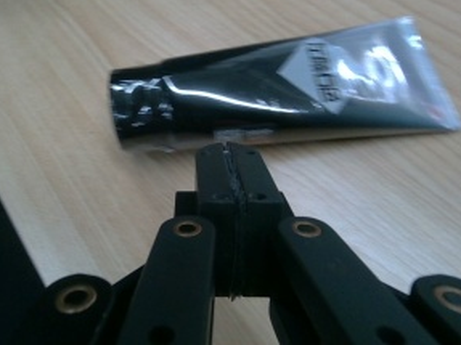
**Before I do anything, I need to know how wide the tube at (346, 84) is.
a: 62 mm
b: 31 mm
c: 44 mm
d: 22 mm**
c

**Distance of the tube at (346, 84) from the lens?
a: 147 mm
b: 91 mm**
a

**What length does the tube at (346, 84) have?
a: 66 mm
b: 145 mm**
b

